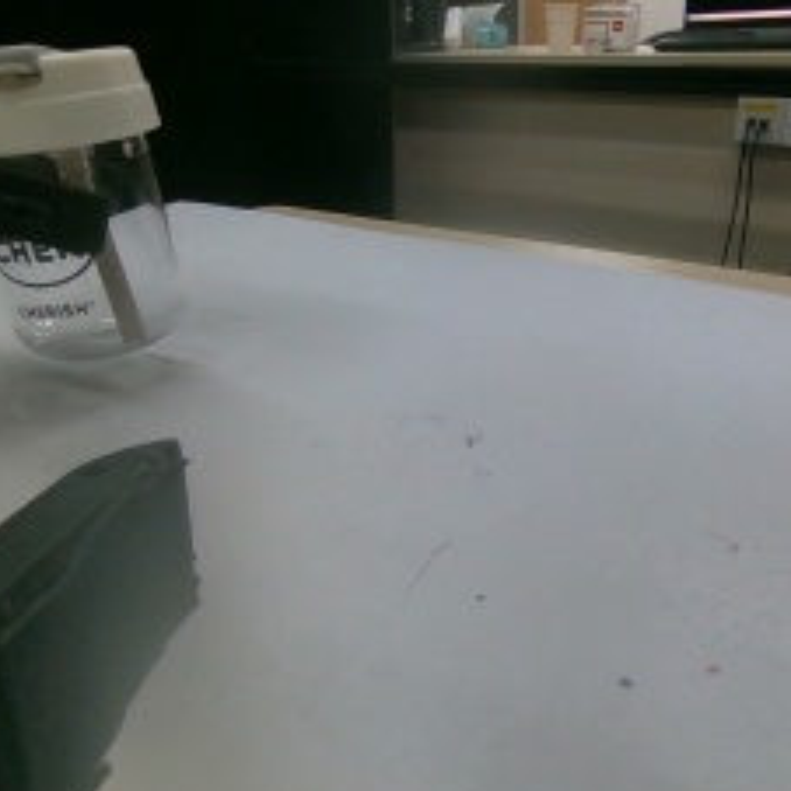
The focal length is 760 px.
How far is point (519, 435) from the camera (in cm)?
28.6
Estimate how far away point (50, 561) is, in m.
0.066
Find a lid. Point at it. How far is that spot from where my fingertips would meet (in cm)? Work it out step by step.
Where the fingertips would meet: pixel (531, 463), depth ≈ 11.2 cm
Lid: pixel (26, 99), depth ≈ 26.7 cm
Ahead = object depth - fingertip depth = 26.7 - 11.2 = 15.5 cm
Right of the fingertips ≈ -16.6 cm
Down from the fingertips ≈ -12.0 cm
Straight-line distance = sqrt(ahead^2 + right^2 + down^2) = sqrt(15.5^2 + (-16.6)^2 + (-12.0)^2) = 25.7 cm
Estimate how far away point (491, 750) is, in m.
0.165
